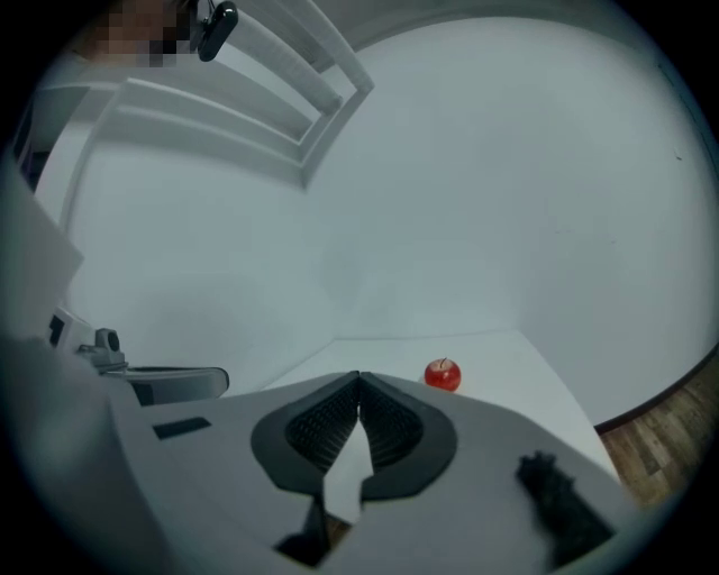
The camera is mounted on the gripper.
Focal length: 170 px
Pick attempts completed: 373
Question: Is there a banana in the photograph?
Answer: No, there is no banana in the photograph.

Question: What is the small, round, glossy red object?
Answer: It is an apple.

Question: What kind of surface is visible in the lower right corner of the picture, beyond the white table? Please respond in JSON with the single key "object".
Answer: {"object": "wooden floor"}

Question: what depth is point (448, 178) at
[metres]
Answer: 0.516

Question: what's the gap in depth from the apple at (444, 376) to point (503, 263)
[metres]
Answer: 0.177

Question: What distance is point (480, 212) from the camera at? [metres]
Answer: 0.489

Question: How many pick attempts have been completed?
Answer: 373 pick attempts

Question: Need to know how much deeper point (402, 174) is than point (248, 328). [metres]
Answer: 0.087

